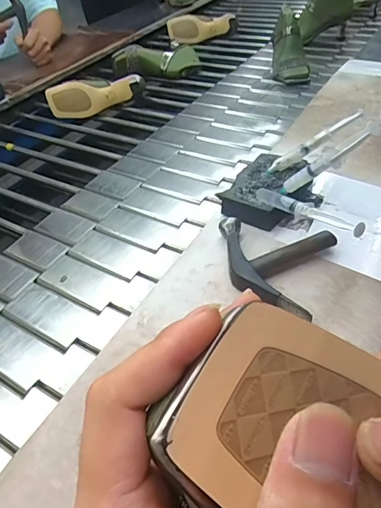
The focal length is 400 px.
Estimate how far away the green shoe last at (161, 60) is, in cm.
109.7
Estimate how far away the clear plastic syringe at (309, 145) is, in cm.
55.5
